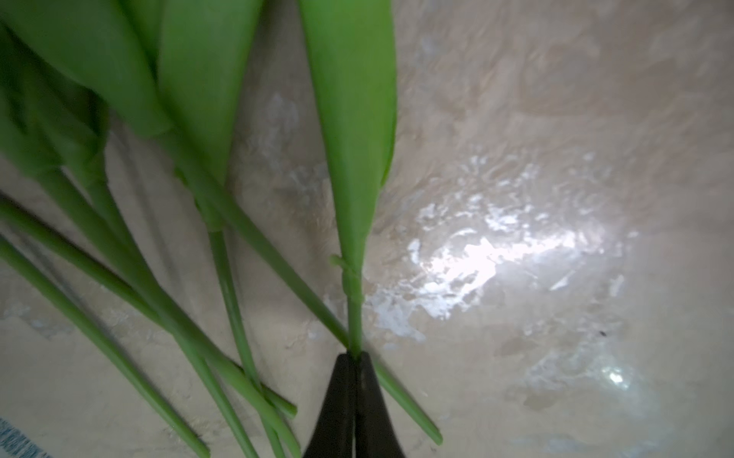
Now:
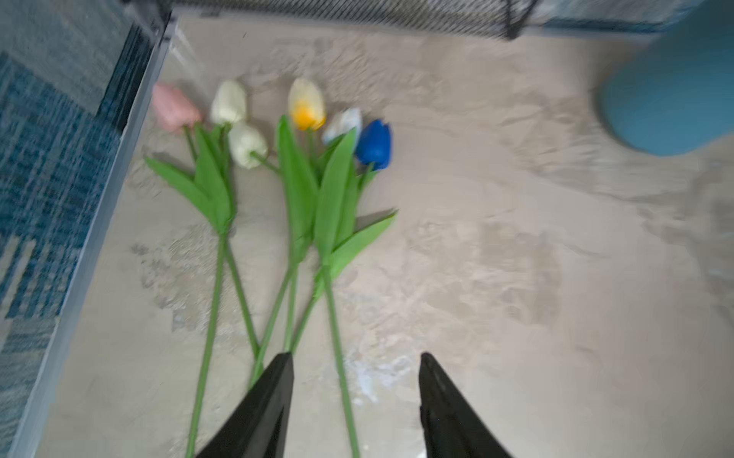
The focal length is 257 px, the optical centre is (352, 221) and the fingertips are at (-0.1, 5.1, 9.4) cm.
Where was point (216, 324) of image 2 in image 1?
[95, 315]
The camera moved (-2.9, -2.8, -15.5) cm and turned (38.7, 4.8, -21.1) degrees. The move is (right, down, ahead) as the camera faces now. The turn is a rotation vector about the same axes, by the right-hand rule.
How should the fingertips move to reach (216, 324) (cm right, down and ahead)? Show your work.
Match in image 1: (95, 315)
Lens distortion: small
Corrected for the turn = (95, 315) rotated by (-38.7, -4.8, 21.1) degrees = (-184, 437)
Shift in x = -184 - 216 = -400 px
Pixels from centre = -184 - 352 = -536 px
Depth = (focal length * move right - pixels from centre * move ahead) / shift = (257 * (-2.9) - (-536) * (-15.5)) / (-400) = (-745.3 - 8308) / (-400) = -9053.3 / (-400) = 22.6 cm
Right of the camera ≈ -12.0 cm
Down from the camera ≈ 8.5 cm
From the fingertips = (right, down, depth) - fingertips = (-12.0, 8.5, 22.6) - (-0.1, 5.1, 9.4) = (-11.9, 3.4, 13.2) cm
Is that point where the fingertips would close? no
